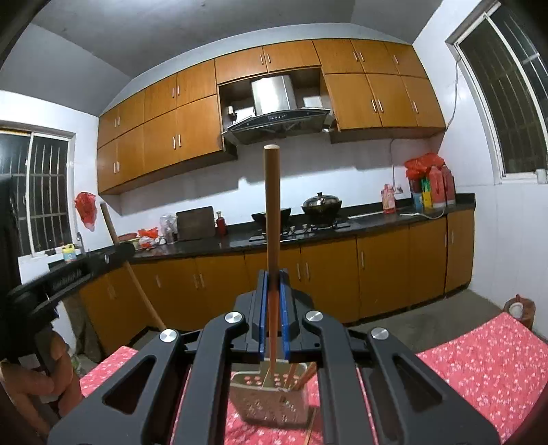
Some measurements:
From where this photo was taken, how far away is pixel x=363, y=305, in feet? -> 4.4
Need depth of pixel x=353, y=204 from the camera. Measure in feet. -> 6.0
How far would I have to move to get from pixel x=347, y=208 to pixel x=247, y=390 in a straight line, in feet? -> 5.8
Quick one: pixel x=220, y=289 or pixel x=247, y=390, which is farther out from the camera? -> pixel x=220, y=289
